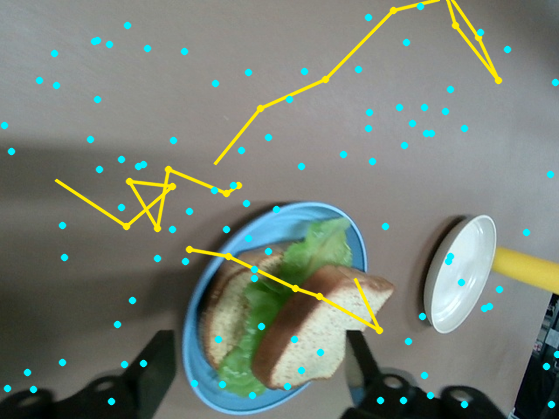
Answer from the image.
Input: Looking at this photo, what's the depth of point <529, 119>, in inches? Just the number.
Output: 23.0
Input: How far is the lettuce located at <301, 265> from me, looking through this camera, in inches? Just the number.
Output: 11.1
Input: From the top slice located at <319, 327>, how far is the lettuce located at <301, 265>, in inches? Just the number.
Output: 2.6
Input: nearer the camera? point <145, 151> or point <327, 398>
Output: point <145, 151>
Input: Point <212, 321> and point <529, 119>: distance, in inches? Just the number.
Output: 25.1
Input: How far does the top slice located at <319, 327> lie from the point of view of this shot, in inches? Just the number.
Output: 8.9
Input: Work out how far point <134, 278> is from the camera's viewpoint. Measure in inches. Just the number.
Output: 8.8
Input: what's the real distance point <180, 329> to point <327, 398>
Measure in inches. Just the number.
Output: 9.9
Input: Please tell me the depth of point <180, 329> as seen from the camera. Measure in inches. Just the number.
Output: 10.1
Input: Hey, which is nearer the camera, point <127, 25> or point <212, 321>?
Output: point <127, 25>
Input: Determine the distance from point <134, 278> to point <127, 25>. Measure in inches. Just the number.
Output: 6.0
